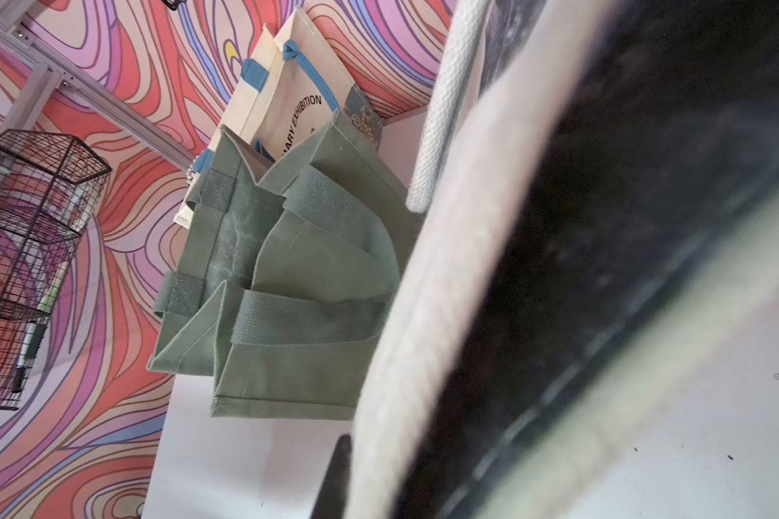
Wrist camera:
- The green bag seen at 275,297 closer than 10 centimetres to the fingertips?
A: No
B: Yes
- A
